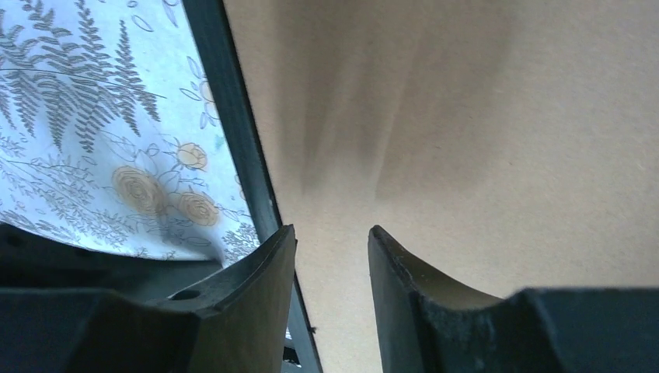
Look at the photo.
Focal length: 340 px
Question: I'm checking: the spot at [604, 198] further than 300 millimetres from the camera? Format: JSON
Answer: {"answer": false}

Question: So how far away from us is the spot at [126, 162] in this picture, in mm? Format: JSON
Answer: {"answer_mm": 204}

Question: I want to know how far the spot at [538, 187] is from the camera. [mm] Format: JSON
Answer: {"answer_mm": 149}

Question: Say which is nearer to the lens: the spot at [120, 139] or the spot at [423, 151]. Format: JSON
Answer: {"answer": "spot at [423, 151]"}

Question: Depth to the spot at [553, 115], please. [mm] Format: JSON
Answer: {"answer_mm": 133}

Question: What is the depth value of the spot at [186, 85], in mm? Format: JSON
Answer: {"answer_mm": 164}

